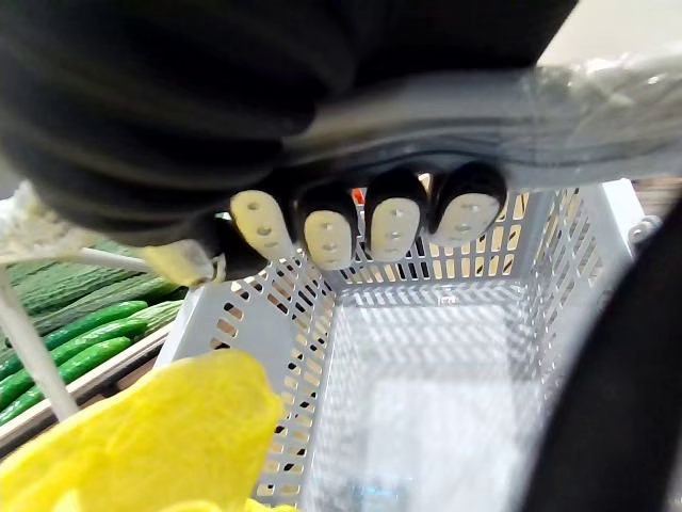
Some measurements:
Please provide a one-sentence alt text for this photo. A black robotic hand with pale fingertip pads is positioned over a grey slotted basket beside some green produce.
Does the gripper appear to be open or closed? Mostly closed, with its fingers curled.
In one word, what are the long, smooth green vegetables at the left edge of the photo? Cucumbers
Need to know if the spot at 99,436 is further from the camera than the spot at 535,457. no
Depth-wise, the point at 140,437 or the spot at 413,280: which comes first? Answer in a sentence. The nearer one is the point at 140,437.
